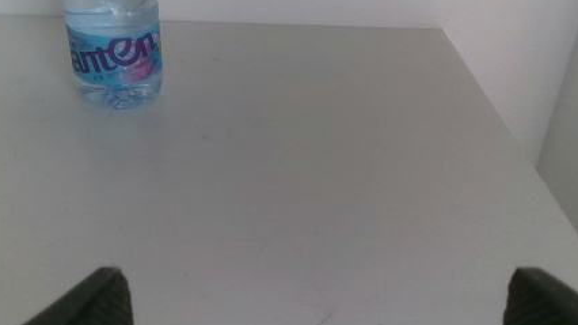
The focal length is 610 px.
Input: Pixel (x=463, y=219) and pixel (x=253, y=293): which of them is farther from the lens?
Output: pixel (x=463, y=219)
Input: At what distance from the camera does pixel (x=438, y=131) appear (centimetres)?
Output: 47.7 centimeters
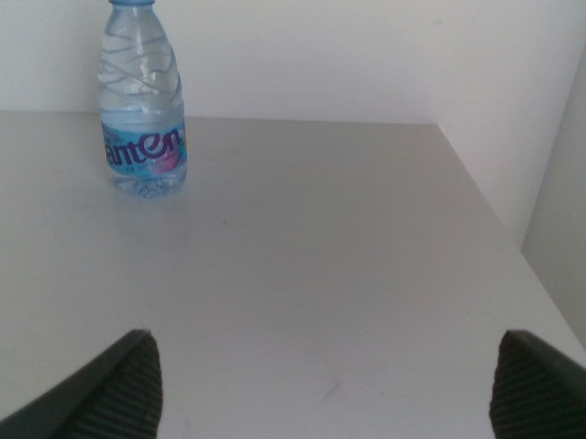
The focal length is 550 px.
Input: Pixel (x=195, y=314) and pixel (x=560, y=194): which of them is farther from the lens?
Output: pixel (x=560, y=194)
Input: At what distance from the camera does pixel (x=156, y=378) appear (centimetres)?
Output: 11.7 centimeters
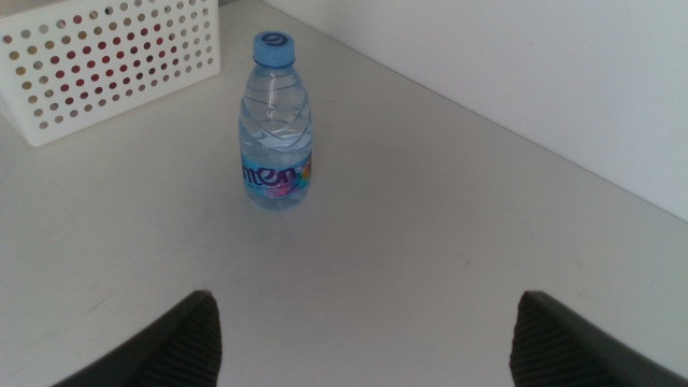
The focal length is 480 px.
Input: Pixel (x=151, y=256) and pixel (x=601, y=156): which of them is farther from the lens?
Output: pixel (x=601, y=156)
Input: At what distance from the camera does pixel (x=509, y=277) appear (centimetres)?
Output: 43.5 centimeters
